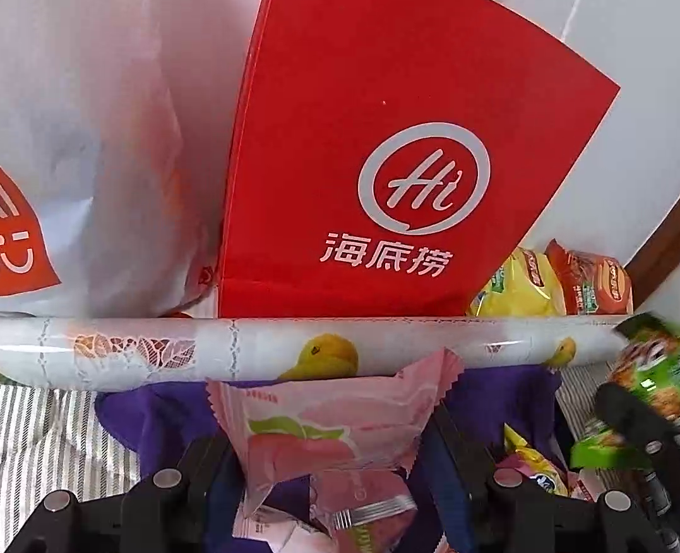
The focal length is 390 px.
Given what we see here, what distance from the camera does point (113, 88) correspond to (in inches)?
5.39

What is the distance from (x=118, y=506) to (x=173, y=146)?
0.686 feet

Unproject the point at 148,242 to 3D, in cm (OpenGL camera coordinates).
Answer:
(-11.5, 2.2, -21.3)

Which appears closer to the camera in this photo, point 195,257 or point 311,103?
point 311,103

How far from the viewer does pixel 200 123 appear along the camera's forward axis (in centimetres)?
27.6

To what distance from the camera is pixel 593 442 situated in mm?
135

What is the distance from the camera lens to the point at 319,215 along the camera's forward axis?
0.23 metres

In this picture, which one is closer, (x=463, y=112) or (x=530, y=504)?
(x=530, y=504)

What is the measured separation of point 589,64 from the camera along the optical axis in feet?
0.57

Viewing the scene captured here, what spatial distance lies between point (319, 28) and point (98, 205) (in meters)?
0.13

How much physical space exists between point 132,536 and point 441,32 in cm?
21.4

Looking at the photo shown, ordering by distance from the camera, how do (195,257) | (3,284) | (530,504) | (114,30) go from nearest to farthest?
(530,504) < (114,30) < (3,284) < (195,257)

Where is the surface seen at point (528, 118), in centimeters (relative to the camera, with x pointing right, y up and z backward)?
(11.2, 9.6, -19.8)

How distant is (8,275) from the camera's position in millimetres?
161

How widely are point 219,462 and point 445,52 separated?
0.19 metres

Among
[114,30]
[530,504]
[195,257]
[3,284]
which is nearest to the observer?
[530,504]

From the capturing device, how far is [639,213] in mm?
481

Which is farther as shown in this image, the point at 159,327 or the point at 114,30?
the point at 159,327

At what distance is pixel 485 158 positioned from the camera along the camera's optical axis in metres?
0.22

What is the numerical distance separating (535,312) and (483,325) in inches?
5.03

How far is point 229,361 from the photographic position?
219 mm

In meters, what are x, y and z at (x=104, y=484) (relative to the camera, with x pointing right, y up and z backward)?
(-0.146, -0.126, -0.182)

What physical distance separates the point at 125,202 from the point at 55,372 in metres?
0.11
